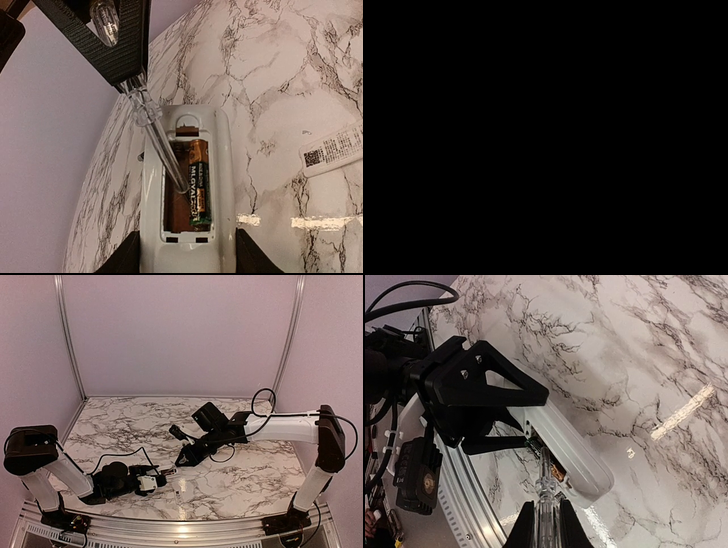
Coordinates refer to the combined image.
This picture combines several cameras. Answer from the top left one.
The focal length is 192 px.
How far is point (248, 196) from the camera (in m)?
0.139
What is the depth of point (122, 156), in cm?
36.7
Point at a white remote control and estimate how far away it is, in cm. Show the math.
Location: (224, 171)
Opposite edges: (141, 188), (233, 188)
Apparent span = 233 - 141 = 92 px
True span ≈ 4.6 cm
Distance = focal length × true span / apparent span = 192 × 4.6 / 92 = 9.6 cm
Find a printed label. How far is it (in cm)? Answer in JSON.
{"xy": [334, 150], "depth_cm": 10.0}
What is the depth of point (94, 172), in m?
0.489
